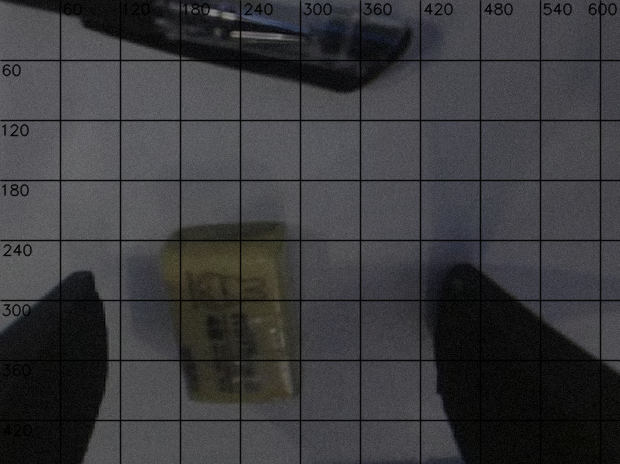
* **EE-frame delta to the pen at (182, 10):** 0.013 meters left; 0.053 meters up; 0.002 meters back
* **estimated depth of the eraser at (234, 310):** 0.112 meters
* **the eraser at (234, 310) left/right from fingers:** 0.006 meters left
